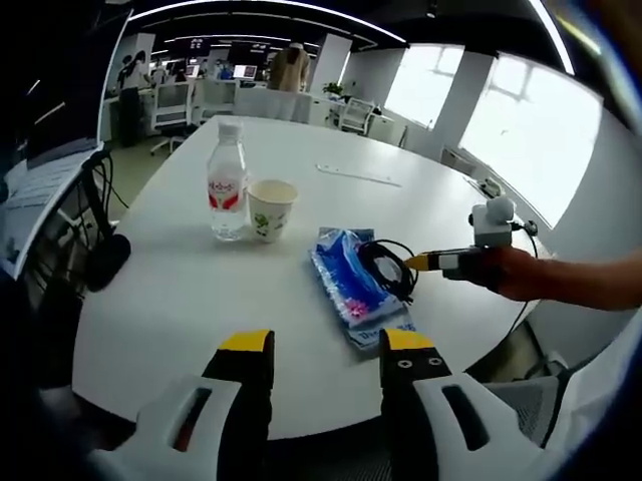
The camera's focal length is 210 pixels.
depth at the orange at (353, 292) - Not in the image
big white round table in frame - 1
farther target (pixel (266, 232), pixel (449, 81)) - Pixel (449, 81)
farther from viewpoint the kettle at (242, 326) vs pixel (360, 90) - No kettle in this image
pixel (155, 177) z-depth - 14.1 in
